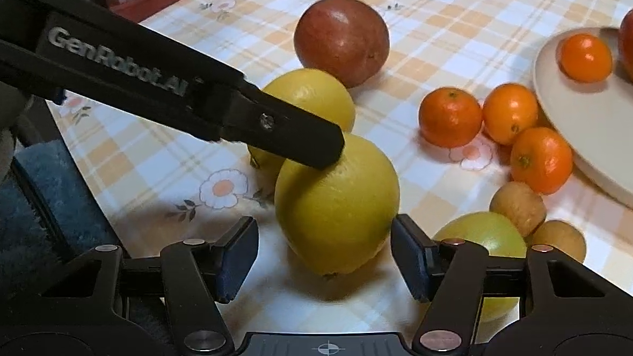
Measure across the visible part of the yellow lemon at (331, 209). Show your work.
Real size: about 5.0 cm
Edge pixels: (282, 232), (398, 180)
Size in pixels = sqrt((398 - 282)^2 + (232 - 180)^2) = 127 px
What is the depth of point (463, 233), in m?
0.147
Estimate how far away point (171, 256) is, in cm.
8.7
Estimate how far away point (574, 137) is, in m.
0.215
